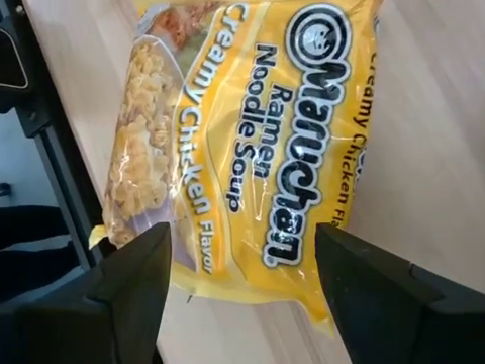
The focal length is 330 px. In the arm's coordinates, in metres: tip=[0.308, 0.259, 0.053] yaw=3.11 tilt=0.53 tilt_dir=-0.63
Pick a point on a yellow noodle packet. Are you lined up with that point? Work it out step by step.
Yellow noodle packet: pixel (241, 152)
Spot straight below the gripper: (268, 227)
Offset right in the picture: about -0.012 m
Offset up in the picture: about 0.029 m
Picture right, in the arm's axes = (cos(yaw), sin(yaw)) = (cos(3.11), sin(3.11)) = (-1.000, 0.032)
Picture up, in the arm's axes = (-sin(yaw), cos(yaw)) = (-0.032, -1.000)
Move = offset right * picture right + offset up * picture up = -0.012 * (-1.000, 0.032) + 0.029 * (-0.032, -1.000) = (0.011, -0.029) m
Goal = tip + move = (0.308, 0.259) + (0.011, -0.029) = (0.319, 0.230) m
Distance to move = sqrt(0.011^2 + (-0.029)^2) = 0.031 m
Lined up (within 0.02 m)? 0.031 >= 0.02, so no
